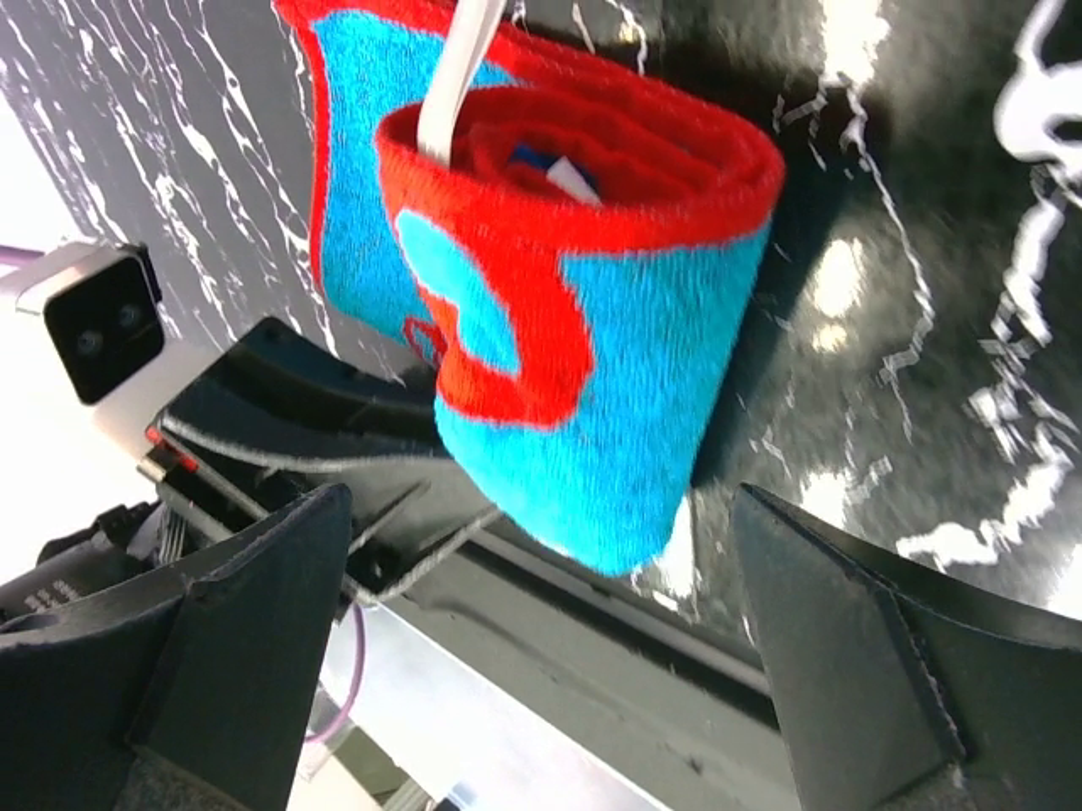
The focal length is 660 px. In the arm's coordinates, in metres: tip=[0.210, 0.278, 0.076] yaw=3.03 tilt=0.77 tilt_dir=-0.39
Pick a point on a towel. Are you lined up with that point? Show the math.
Towel: pixel (577, 321)
Spot straight below the gripper: (589, 459)
Gap right in the image: about -0.001 m
Gap up in the image: about 0.039 m
Image right, in the arm's axes = (cos(yaw), sin(yaw)) = (cos(3.03), sin(3.03)) = (-0.994, 0.111)
Image up, in the arm's axes = (-sin(yaw), cos(yaw)) = (-0.111, -0.994)
Move = gap right * image right + gap up * image up = -0.001 * (-0.994, 0.111) + 0.039 * (-0.111, -0.994) = (-0.003, -0.039) m
Target = tip + move = (0.210, 0.278) + (-0.003, -0.039) = (0.207, 0.239) m
Distance to move = sqrt((-0.003)^2 + (-0.039)^2) = 0.039 m
Lined up (within 0.02 m)? 0.039 >= 0.02, so no
